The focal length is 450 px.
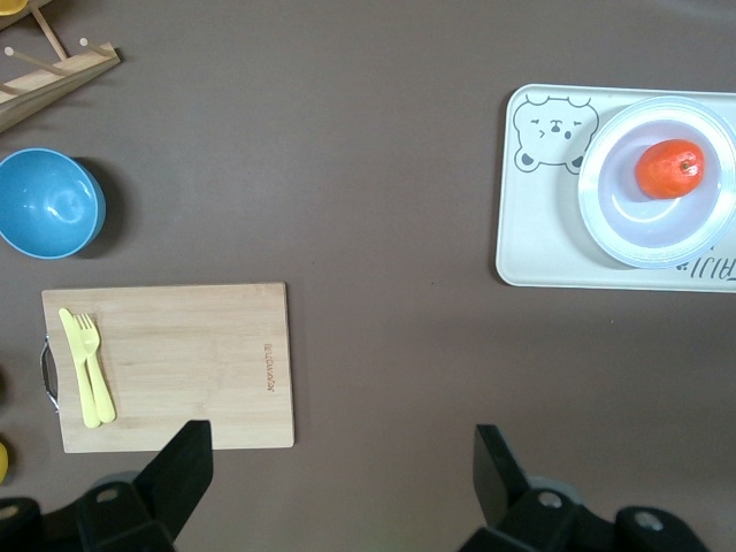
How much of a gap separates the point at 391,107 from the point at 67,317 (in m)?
0.52

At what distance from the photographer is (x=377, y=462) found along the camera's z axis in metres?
0.66

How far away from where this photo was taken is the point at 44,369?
2.043ft

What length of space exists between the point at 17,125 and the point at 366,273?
19.62 inches

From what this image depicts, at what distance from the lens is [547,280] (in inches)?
24.34

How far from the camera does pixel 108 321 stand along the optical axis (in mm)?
607

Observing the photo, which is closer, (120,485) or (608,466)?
(120,485)

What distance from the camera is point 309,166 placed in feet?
1.95

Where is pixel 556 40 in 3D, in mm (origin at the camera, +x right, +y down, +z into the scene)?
(241, -314, 577)

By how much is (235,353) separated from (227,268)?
0.388 feet

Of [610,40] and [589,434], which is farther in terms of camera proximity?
[589,434]

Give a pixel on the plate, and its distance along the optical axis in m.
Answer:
(608, 230), 0.611 m

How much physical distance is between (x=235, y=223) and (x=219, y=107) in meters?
0.15

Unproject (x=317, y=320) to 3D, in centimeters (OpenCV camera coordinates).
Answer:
(-7.5, 5.5, 62.4)

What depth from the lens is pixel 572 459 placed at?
0.66 m

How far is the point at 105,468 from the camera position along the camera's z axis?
64.9 centimetres

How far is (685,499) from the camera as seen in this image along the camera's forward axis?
26.45 inches

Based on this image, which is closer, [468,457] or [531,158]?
[531,158]
